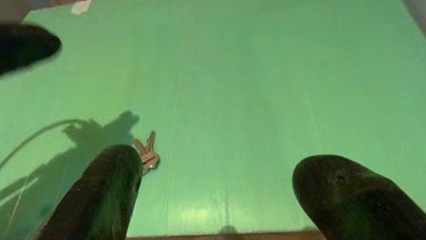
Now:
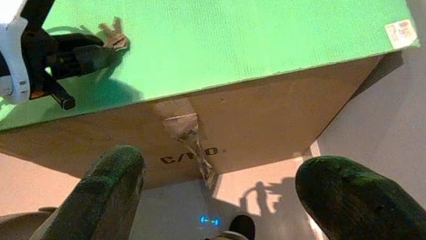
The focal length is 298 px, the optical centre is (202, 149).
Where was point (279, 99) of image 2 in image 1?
out of view
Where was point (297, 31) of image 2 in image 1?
hidden
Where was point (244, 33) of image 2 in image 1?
hidden
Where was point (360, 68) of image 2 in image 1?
out of view
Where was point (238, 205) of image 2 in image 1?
out of view
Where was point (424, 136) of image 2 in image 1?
out of view
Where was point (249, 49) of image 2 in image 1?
hidden
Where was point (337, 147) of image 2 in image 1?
out of view
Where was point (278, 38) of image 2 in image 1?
hidden
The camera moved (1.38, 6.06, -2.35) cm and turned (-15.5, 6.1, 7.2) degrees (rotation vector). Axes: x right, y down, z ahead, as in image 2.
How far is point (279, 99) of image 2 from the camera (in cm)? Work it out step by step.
Match in image 1: out of view, so can't triangulate
Depth by eye ≈ 37.7 cm
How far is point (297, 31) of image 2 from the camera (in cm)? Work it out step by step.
Match in image 1: hidden, so can't triangulate
Depth by eye ≈ 30.4 cm
